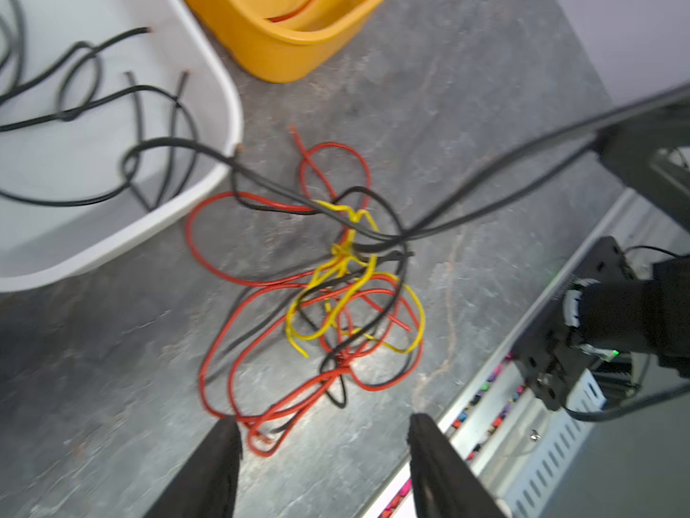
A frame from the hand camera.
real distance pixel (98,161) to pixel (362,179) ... 196 mm
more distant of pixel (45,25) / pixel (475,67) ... pixel (475,67)
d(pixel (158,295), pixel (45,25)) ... 183 mm
